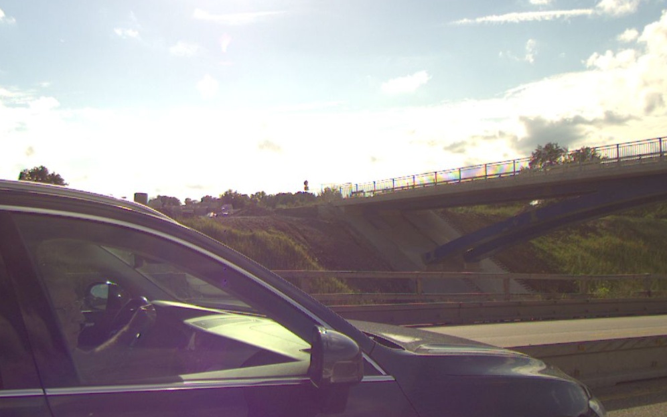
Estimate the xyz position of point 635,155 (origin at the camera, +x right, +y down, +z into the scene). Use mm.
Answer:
(19035, -3144, 46549)

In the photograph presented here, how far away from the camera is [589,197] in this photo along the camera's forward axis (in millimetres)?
48494

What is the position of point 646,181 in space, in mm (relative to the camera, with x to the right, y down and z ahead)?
(19298, -1468, 45649)

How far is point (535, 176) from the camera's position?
48562 millimetres

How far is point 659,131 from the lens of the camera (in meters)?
42.3

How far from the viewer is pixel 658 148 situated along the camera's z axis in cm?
4256

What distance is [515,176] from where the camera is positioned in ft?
163

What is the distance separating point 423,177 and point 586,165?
14283 mm

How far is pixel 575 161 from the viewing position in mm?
46576

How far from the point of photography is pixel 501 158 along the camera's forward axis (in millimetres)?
51062

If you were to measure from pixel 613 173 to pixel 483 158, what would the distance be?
348 inches

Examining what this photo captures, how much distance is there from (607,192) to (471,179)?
9.29 metres

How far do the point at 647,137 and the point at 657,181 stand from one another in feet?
11.7

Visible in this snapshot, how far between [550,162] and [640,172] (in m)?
6.47

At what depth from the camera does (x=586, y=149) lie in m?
46.1

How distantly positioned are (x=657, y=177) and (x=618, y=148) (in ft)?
10.7

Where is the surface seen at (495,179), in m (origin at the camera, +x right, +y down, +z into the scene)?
(11.50, -1.95, 51.14)

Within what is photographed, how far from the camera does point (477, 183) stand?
172 feet
